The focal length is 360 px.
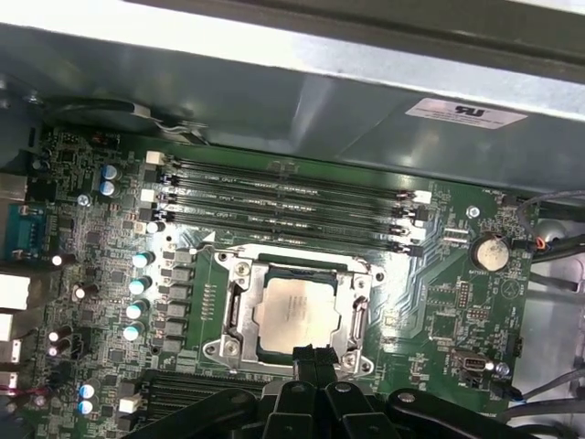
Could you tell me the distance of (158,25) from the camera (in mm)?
63

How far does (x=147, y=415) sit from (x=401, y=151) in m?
0.202

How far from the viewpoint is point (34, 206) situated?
20.5 cm

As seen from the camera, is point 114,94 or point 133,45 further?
point 114,94

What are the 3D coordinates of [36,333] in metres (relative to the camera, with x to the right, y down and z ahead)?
(-0.147, 0.063, 0.206)

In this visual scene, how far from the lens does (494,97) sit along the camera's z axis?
0.220ft

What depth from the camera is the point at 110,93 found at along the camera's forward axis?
0.147m

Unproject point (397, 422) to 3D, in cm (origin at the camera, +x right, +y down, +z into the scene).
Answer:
(3.1, 5.8, 10.4)

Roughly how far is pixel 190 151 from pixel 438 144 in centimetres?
13.6

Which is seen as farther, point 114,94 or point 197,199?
point 197,199

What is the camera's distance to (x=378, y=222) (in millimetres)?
218

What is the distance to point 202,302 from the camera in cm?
21.5

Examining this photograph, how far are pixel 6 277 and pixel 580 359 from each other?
0.355 metres

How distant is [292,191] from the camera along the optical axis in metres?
0.215

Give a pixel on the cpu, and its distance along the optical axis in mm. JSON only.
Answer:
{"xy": [294, 315], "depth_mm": 211}

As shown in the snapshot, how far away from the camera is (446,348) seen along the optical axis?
227 mm

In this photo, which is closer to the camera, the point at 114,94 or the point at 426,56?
the point at 426,56

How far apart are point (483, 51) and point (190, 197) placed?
0.173 meters
